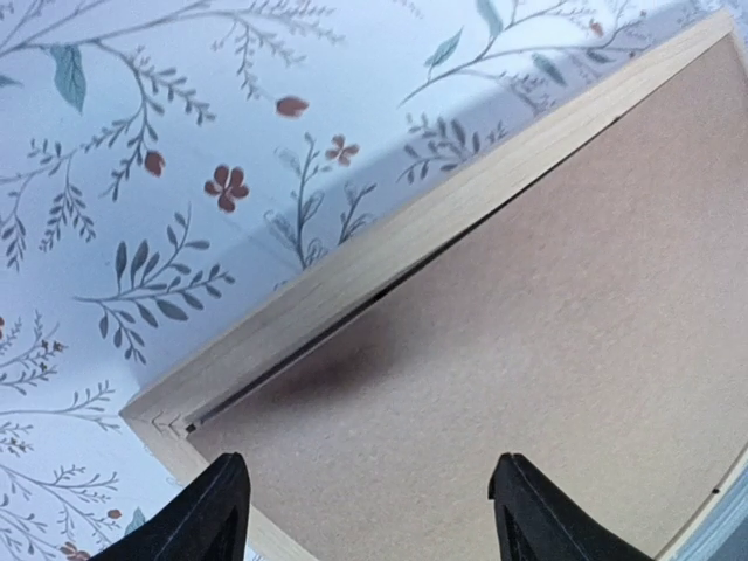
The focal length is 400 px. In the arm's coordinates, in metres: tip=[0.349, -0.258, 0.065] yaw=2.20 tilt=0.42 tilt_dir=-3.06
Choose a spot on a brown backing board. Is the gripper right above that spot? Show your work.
Brown backing board: at (573, 338)
Going straight down, the gripper lands at: (347, 418)
Error right in the image ≈ 0.094 m
Error up in the image ≈ 0.021 m
Image right, in the arm's axes = (cos(yaw), sin(yaw)) = (cos(2.20), sin(2.20)) = (-0.589, 0.808)
Image up, in the arm's axes = (-sin(yaw), cos(yaw)) = (-0.808, -0.589)
Move = error right × image right + error up × image up = 0.094 × (-0.589, 0.808) + 0.021 × (-0.808, -0.589) = (-0.072, 0.064) m
Target = tip + move = (0.349, -0.258) + (-0.072, 0.064) = (0.277, -0.194) m
Distance to move = √((-0.072)² + 0.064²) = 0.096 m
Lined up (within 0.02 m)? 0.096 ≥ 0.02, so no
